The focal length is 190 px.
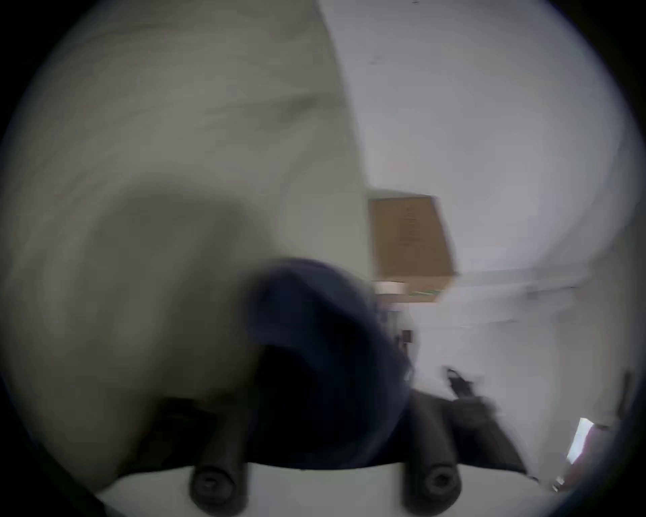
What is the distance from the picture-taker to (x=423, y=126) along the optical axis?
756mm

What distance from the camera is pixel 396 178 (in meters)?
1.116

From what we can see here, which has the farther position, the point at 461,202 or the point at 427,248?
the point at 461,202

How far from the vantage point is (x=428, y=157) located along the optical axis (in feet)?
3.034

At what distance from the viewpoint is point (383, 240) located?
115.0 cm

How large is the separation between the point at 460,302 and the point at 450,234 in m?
1.743

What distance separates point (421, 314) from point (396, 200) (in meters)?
2.279

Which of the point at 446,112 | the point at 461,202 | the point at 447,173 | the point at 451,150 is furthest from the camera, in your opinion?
the point at 461,202

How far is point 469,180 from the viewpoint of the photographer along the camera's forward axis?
0.989 meters

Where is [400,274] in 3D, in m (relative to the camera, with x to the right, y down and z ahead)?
(0.435, 0.085, 1.023)

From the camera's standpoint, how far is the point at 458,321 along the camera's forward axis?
252.6cm

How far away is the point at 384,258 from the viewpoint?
1094 mm

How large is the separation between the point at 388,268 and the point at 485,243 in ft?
4.517

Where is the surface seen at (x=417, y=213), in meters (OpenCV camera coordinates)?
(0.640, -0.311, 1.176)

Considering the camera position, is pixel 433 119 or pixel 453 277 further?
pixel 453 277

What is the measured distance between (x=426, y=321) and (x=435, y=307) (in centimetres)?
27.1

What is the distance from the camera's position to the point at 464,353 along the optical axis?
2.281 meters

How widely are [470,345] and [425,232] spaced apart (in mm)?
2626

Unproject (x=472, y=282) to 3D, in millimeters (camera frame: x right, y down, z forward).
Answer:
(2194, 346, 2243)

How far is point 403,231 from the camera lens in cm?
114.4

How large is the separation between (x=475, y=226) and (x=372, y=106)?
1345 mm

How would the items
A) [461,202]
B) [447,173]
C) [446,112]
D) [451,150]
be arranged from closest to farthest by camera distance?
[446,112] → [451,150] → [447,173] → [461,202]

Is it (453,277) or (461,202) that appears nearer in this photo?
(453,277)
